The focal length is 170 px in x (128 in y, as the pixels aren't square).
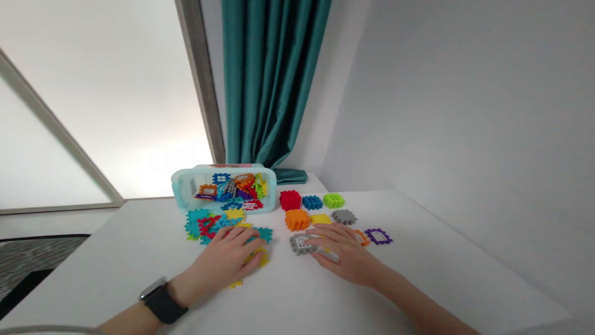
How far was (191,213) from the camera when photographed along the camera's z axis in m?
0.421

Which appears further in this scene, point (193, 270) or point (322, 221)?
point (322, 221)

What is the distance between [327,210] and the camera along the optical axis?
20.43 inches

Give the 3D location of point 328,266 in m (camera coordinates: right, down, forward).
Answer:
(0.055, 0.231, 0.300)

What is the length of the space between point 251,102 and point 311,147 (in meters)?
0.556

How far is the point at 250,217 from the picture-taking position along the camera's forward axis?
45.3cm

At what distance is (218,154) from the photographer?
1.064 m

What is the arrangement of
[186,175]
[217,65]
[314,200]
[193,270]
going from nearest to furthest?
[193,270], [186,175], [314,200], [217,65]

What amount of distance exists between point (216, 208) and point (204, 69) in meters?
0.796

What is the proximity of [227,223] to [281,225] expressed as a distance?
0.452 feet

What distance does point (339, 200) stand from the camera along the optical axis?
53.0 centimetres

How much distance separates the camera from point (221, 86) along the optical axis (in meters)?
0.830

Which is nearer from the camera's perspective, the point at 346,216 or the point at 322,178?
the point at 346,216

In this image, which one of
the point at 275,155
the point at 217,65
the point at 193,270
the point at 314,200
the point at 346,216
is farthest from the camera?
the point at 275,155

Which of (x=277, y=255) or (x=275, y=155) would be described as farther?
(x=275, y=155)

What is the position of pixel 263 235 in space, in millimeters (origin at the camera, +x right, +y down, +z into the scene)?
(-83, 218, 406)

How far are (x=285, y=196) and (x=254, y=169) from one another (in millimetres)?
137

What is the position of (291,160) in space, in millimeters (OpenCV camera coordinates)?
(-50, -65, 1318)

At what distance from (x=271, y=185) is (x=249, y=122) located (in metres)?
0.539

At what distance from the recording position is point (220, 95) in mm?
853

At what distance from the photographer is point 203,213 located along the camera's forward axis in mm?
431

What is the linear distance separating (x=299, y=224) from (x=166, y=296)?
28.2 centimetres

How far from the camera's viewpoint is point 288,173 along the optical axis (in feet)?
3.934
